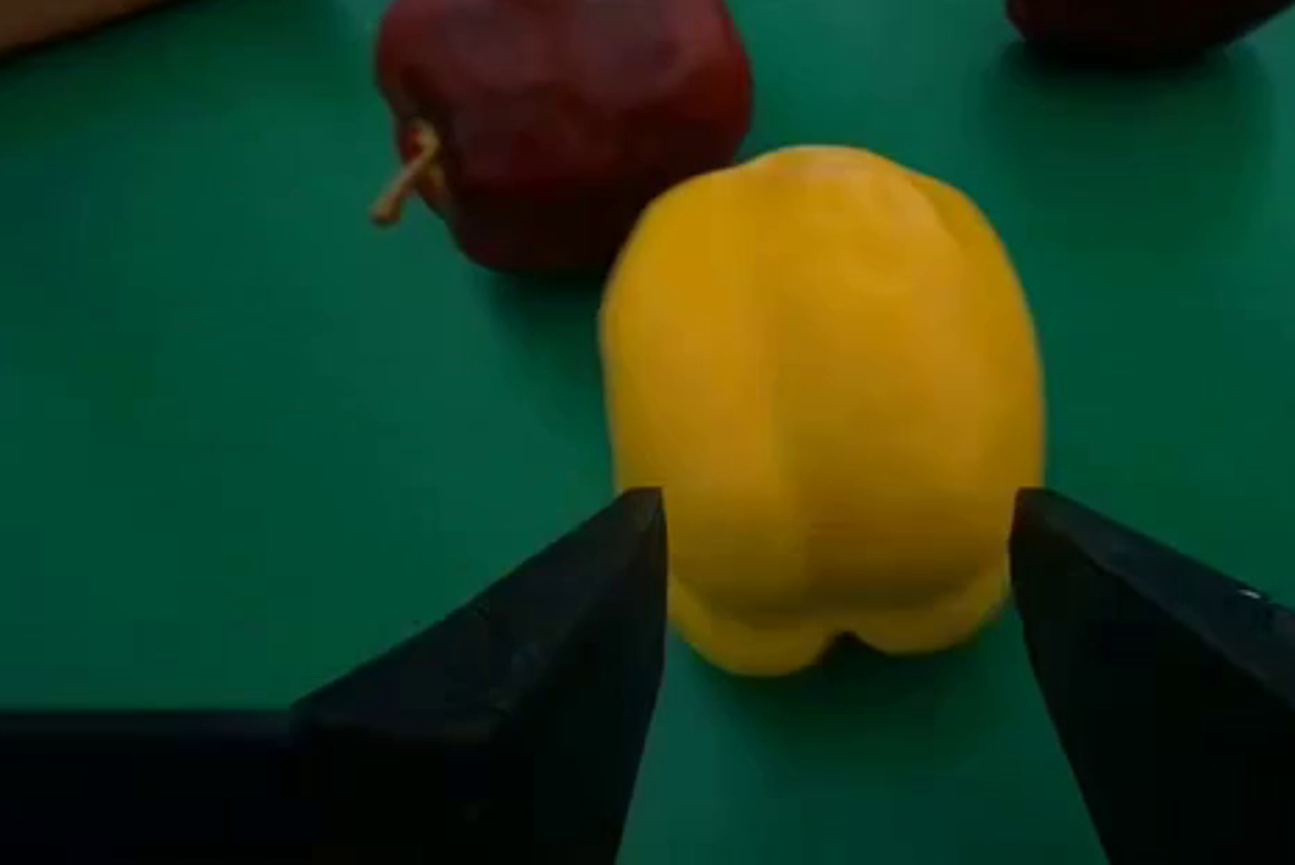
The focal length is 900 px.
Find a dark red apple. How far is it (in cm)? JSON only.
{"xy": [562, 62], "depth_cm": 19.0}
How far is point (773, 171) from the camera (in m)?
0.136
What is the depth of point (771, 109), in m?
0.268
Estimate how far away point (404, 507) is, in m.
0.196
